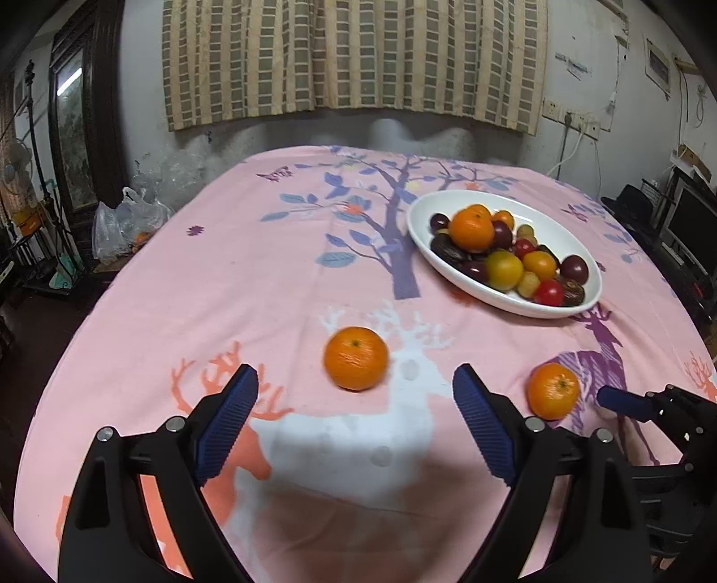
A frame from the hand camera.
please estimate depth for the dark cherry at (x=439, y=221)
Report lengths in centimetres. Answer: 30.5
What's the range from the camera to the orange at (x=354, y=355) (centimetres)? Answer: 17.2
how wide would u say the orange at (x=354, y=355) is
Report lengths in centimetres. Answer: 4.3
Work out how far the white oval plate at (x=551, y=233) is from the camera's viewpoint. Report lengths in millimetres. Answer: 320
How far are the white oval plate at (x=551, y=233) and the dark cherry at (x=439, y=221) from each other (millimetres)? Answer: 188
